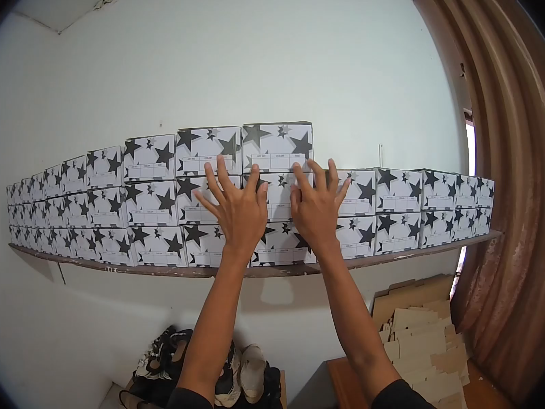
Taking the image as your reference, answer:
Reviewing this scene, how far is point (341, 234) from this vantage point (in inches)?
17.68

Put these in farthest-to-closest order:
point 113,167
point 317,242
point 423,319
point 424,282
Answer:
point 424,282 → point 423,319 → point 113,167 → point 317,242

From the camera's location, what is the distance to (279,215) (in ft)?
1.428

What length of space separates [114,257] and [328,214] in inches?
21.16

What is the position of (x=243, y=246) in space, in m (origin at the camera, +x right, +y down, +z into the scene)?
(-0.049, 0.070, 0.349)

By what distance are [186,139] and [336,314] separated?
45.6 cm

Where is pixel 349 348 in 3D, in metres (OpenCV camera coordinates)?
(0.143, 0.263, 0.299)

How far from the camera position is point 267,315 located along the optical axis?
0.772m

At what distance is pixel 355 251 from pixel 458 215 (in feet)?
1.214

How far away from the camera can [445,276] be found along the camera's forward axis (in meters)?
0.765

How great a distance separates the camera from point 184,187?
1.387 feet

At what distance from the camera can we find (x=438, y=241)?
447 mm

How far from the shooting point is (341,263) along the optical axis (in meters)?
0.346

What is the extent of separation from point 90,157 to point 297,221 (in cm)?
55.3

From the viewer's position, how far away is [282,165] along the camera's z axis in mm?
418

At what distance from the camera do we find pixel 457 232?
0.450 m

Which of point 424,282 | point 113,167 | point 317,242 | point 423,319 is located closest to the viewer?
point 317,242

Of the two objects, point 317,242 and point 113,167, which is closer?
point 317,242

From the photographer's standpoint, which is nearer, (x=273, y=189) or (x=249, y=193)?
(x=249, y=193)

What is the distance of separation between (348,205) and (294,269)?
18.1cm

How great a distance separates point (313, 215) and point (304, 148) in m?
0.145

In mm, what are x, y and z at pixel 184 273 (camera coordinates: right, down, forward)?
(-192, 151, 416)

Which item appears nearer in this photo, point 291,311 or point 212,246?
point 212,246
